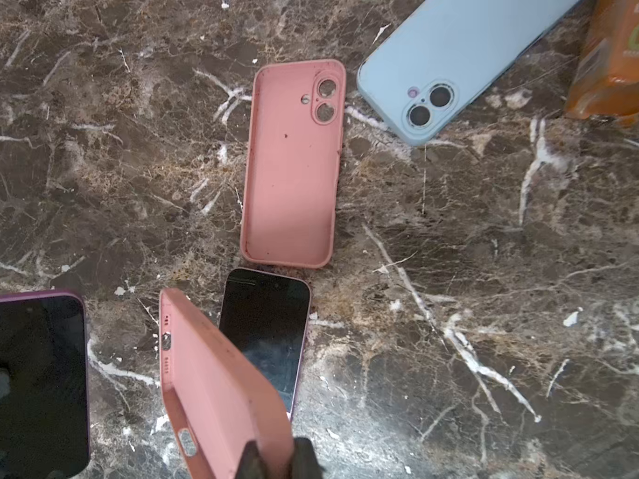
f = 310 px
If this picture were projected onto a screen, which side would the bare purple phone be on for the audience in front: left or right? Left
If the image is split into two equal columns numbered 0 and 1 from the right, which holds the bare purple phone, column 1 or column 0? Column 1
